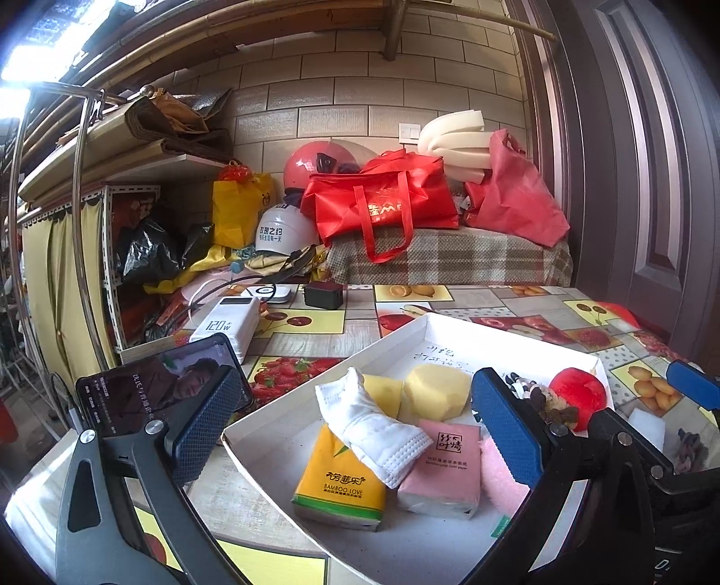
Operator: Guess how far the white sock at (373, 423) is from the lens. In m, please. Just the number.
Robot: 0.150
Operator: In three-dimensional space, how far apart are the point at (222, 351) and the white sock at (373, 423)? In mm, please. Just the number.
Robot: 155
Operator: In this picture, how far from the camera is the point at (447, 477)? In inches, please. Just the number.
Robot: 5.3
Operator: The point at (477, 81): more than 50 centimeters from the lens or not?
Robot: Yep.
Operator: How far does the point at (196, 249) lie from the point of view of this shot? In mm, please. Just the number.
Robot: 778
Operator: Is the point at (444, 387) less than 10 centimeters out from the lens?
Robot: Nope.
